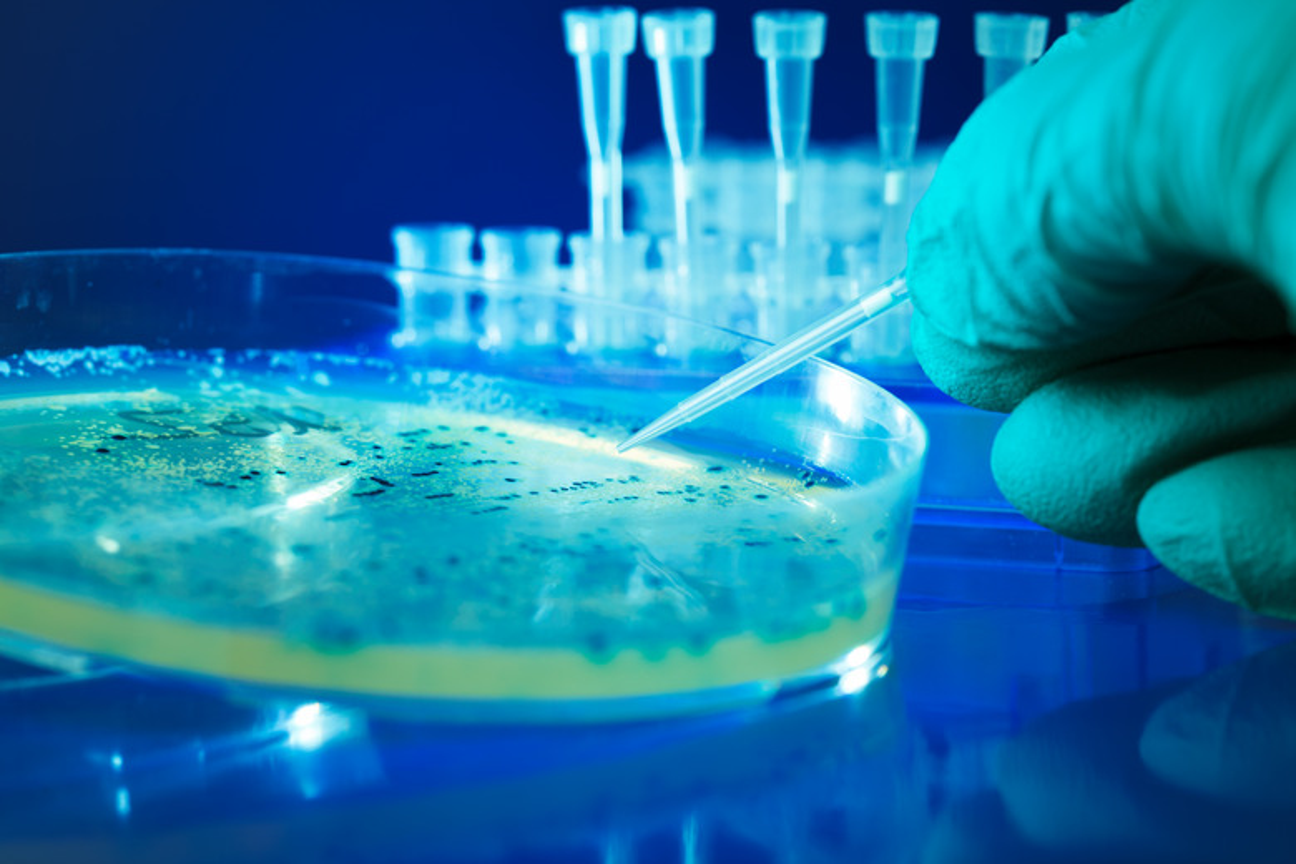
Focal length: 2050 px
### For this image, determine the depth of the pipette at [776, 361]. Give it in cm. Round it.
Roughly 20cm from the viewpoint.

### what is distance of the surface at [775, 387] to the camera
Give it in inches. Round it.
Roughly 8in.

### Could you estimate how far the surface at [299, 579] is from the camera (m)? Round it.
0.17m, roughly.

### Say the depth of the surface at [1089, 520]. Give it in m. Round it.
The depth is 0.18m.

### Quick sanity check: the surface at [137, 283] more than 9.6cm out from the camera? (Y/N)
Y

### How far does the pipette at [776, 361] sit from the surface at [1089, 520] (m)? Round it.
Roughly 0.04m in a straight line.

